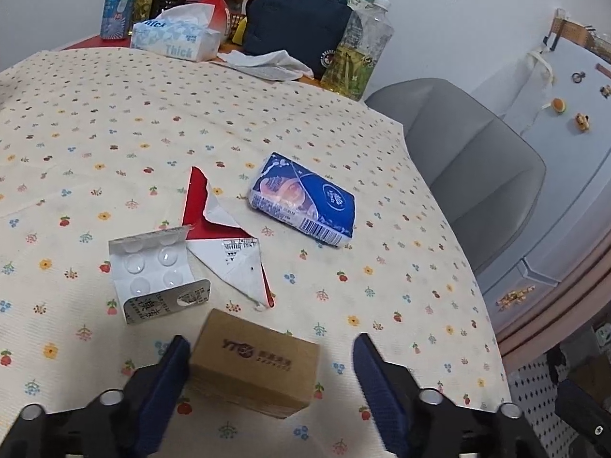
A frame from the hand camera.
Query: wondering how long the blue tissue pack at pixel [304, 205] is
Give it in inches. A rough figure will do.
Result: 3 inches.
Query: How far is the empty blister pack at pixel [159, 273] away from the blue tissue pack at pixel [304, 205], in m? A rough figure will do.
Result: 0.10 metres.
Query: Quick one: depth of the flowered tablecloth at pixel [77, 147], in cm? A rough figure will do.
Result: 19 centimetres.
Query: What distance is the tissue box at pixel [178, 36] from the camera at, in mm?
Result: 352 millimetres.
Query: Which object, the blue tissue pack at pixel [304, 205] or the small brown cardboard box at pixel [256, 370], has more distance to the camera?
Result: The blue tissue pack.
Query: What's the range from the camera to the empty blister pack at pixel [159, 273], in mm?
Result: 147 millimetres.
